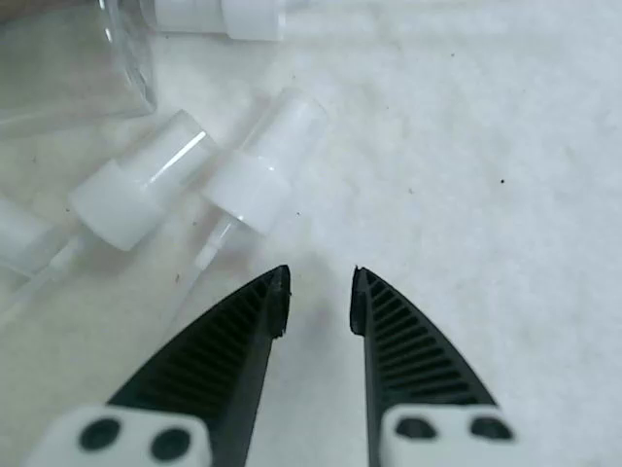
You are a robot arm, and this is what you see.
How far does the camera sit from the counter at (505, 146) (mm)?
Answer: Maybe 149 millimetres.
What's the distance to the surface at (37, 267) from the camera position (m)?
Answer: Around 0.133 metres.
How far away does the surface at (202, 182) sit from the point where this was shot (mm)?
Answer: The surface at (202, 182) sits about 145 millimetres away.
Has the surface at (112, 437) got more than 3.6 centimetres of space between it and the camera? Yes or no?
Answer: yes
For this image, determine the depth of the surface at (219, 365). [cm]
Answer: The camera is 9.2 centimetres from the surface at (219, 365).
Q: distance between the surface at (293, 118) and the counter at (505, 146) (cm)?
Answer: Around 7.3 centimetres, point to point.
